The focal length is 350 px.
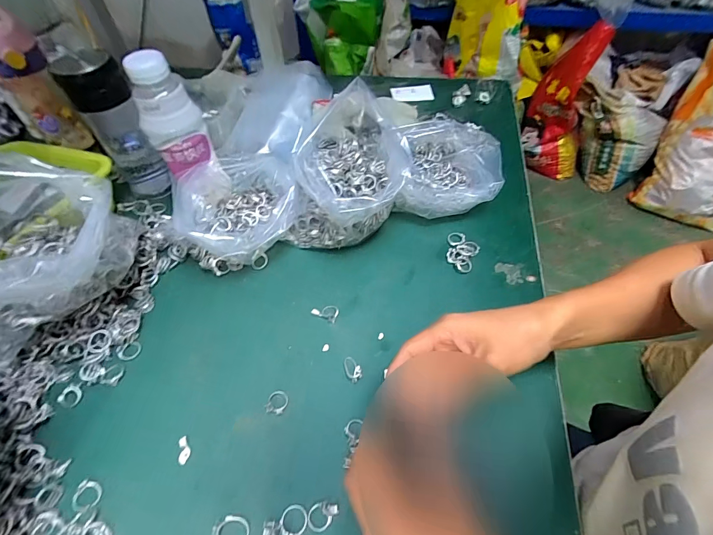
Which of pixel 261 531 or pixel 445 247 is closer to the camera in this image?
pixel 261 531

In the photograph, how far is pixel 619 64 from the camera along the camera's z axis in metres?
1.60

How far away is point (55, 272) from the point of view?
299 millimetres

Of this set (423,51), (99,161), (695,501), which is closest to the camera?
(695,501)

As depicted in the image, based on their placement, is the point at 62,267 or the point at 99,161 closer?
the point at 62,267

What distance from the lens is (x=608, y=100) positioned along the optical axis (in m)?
1.43

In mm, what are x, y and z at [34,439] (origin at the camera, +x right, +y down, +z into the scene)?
(-294, 157, 324)

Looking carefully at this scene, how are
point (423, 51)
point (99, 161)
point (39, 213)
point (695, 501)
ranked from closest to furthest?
point (695, 501) < point (39, 213) < point (99, 161) < point (423, 51)

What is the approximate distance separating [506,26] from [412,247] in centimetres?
137.0

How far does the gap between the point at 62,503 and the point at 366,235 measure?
1.239ft

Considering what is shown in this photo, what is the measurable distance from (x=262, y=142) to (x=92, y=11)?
398mm

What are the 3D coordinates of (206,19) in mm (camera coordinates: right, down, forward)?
(-837, -1383, 1978)

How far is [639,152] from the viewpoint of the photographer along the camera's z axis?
1492mm

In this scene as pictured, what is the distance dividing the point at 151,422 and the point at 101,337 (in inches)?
4.51

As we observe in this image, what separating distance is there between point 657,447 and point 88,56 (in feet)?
2.02

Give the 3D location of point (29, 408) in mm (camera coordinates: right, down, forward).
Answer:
(-305, 131, 331)

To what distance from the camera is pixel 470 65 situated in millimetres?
1428

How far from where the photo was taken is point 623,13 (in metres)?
1.32

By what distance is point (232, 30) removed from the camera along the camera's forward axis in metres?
1.61

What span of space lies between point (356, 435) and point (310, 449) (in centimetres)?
4.2

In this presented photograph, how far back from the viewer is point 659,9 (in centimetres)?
129.7

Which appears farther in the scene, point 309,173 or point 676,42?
point 676,42

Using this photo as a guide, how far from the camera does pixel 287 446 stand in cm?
32.0
